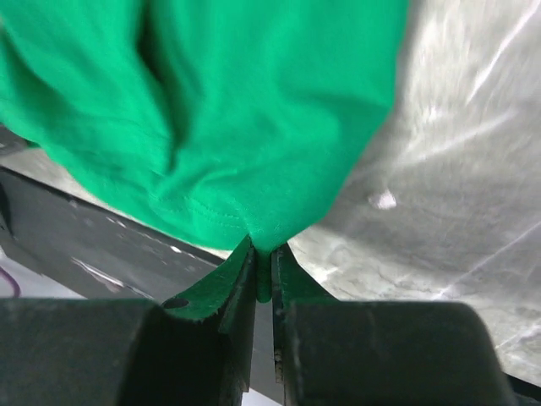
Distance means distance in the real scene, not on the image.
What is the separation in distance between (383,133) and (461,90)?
0.099 feet

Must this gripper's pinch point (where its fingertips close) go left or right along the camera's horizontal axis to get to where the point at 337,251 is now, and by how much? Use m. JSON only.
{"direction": "right", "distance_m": 0.036}

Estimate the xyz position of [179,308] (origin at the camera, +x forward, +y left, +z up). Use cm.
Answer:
(7.0, 2.1, -2.3)

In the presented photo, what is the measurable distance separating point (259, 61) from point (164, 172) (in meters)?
0.079

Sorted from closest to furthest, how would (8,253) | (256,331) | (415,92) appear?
(415,92) → (256,331) → (8,253)

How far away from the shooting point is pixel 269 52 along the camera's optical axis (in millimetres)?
127

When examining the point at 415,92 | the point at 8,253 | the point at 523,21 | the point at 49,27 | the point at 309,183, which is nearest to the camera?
the point at 523,21

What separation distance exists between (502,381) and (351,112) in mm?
110

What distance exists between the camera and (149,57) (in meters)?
0.150

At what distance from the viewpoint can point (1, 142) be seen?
20.0 centimetres

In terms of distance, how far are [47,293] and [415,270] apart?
1.303ft

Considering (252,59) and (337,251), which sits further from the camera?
(337,251)

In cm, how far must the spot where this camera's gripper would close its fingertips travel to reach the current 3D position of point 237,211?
2.3

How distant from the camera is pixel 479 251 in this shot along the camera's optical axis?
0.446ft

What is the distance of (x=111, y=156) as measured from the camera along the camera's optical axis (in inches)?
7.67

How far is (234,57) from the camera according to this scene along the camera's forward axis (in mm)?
135

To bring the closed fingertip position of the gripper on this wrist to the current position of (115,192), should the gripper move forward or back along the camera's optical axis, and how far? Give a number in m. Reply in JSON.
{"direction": "forward", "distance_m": 0.052}

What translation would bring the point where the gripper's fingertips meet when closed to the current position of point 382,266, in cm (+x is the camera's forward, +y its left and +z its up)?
(1.2, -5.6, -1.3)

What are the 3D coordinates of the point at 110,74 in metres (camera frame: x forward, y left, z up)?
(0.163, 0.082, 0.063)

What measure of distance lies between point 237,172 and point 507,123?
11.0 centimetres

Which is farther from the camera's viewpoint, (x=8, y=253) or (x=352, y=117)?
(x=8, y=253)

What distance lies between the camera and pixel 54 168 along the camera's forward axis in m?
0.257

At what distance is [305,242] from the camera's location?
176mm

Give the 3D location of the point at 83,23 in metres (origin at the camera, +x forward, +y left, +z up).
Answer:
(0.155, 0.091, 0.084)

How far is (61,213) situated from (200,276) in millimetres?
145

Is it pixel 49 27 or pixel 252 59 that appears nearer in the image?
pixel 252 59

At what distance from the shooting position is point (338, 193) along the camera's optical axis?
0.502 ft
